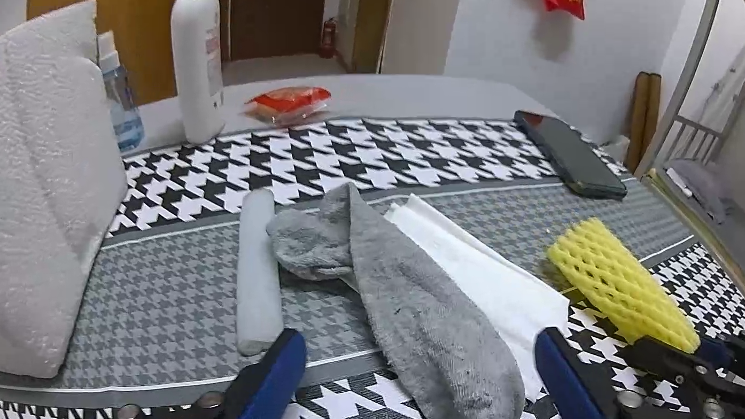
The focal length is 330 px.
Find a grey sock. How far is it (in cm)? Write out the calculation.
Position in the image: (417, 313)
Opposite edges: (375, 341), (446, 273)
Span in pixels = sqrt((446 - 375)**2 + (341 - 273)**2) = 98 px
Actual span ~ 4.6 cm
Distance from the camera = focal length * actual span / span in pixels = 330 * 4.6 / 98 = 15.5 cm
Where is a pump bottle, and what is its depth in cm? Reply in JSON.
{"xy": [196, 40], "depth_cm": 18.2}
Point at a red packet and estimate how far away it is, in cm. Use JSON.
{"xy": [289, 102], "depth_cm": 27.5}
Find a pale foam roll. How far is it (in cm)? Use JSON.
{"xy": [257, 270], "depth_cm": 15.3}
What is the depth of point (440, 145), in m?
0.299
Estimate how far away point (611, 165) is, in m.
0.357
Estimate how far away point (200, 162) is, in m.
0.227
